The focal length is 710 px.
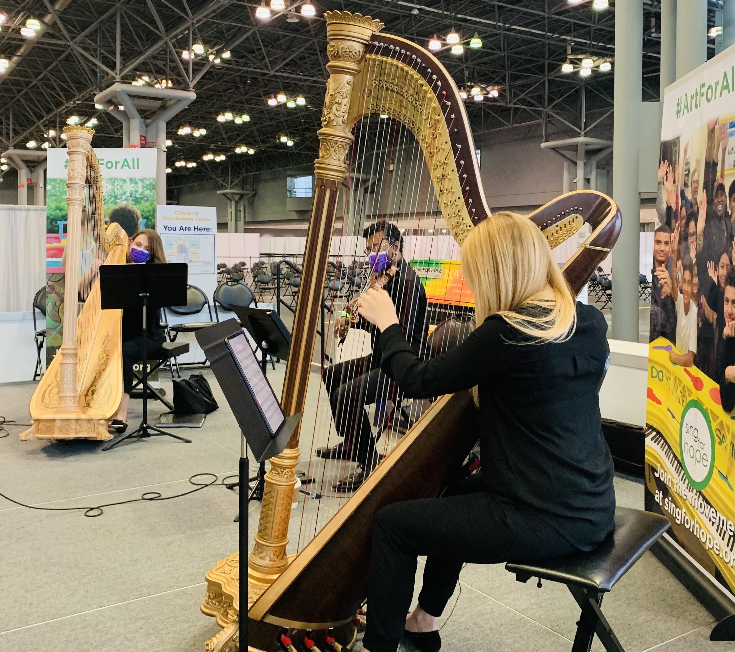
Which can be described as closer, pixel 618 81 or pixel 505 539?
pixel 505 539

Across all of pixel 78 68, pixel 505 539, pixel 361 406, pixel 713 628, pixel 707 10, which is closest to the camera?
pixel 505 539

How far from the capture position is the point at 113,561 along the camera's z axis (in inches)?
101

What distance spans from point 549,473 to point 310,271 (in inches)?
29.8

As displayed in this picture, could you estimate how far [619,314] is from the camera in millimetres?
6449

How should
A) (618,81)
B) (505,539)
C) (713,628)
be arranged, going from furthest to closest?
(618,81) > (713,628) > (505,539)

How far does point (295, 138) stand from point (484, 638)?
1974 centimetres

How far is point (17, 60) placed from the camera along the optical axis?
12570mm

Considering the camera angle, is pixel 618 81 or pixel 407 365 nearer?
pixel 407 365

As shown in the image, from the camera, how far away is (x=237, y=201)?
2611 cm

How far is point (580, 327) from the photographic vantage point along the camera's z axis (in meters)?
1.57

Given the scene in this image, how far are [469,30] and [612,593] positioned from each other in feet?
37.2

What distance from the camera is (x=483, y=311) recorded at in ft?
5.19

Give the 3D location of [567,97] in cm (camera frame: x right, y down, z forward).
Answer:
(448, -511, 1593)

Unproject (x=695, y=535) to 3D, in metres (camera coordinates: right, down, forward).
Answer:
(1.07, 0.68, 2.31)

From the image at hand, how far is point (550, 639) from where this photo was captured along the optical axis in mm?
2051

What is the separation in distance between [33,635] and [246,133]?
62.8 ft

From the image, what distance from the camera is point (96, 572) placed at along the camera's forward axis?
247 centimetres

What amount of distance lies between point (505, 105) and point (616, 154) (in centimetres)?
947

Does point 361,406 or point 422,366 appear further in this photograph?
point 361,406

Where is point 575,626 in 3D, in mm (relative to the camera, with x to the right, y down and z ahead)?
(623, 901, 2131)

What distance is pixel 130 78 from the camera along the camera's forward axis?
13.6 m

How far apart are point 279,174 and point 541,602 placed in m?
23.1
